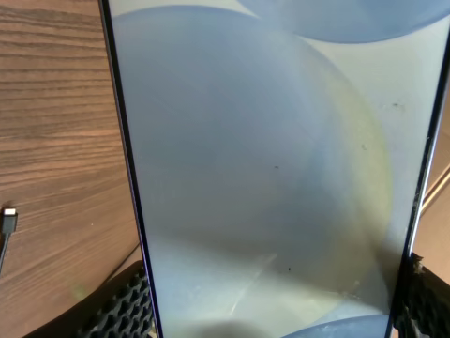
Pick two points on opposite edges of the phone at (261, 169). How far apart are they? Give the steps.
Real size ≈ 7.6 cm
Edge pixels: (128, 169), (427, 169)
Size in pixels = 427 − 128 = 299 px
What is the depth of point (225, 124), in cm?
7.3
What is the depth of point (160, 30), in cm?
6.5
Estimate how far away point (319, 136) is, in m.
0.074
